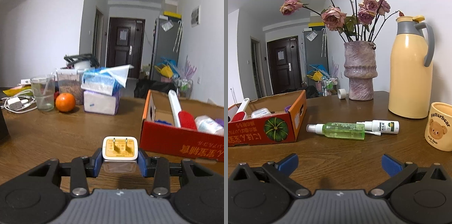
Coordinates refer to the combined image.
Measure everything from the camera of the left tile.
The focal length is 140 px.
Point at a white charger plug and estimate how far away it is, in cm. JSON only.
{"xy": [120, 148], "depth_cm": 12.7}
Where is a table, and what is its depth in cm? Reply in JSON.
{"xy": [50, 134], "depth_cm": 30.7}
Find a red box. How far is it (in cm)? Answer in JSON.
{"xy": [196, 141], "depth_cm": 24.4}
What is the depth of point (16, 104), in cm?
39.0
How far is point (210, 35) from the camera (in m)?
1.246
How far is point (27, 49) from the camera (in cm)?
234.7
